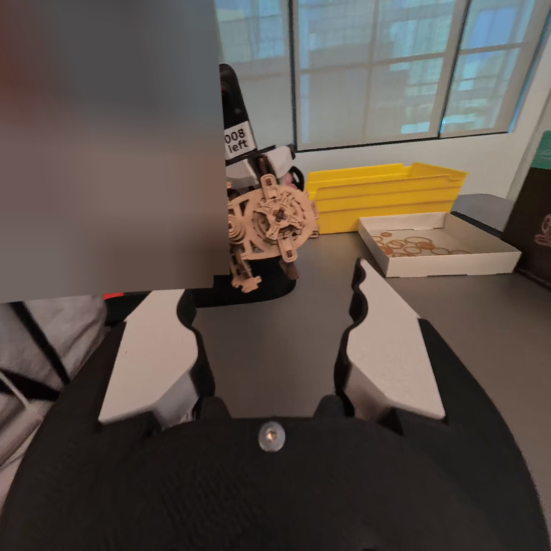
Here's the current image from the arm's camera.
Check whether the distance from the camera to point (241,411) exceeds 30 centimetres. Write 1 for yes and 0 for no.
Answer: 0
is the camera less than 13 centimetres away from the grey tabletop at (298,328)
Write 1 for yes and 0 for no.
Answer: 0
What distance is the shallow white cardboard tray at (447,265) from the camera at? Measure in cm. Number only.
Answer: 32.3
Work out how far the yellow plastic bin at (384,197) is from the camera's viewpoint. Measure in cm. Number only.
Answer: 45.4
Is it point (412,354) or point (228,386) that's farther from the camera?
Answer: point (228,386)
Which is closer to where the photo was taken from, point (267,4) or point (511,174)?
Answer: point (267,4)
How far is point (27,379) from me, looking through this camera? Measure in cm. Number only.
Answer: 20.5
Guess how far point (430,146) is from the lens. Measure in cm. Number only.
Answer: 247.9
